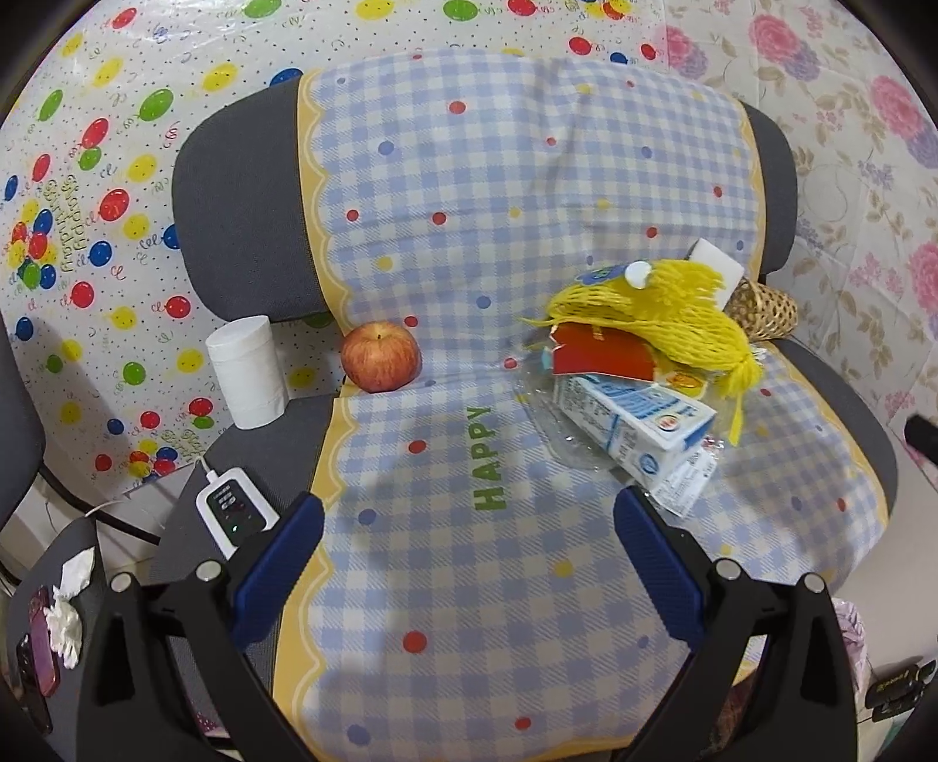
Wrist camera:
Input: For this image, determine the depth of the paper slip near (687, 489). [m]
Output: 0.229 m
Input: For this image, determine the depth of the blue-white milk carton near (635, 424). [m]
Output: 0.201 m
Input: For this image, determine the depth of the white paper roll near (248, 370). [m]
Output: 0.315 m
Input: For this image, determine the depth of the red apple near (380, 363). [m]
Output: 0.349 m
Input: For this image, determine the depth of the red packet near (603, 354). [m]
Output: 0.248 m
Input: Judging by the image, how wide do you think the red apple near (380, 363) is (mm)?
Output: 80 mm
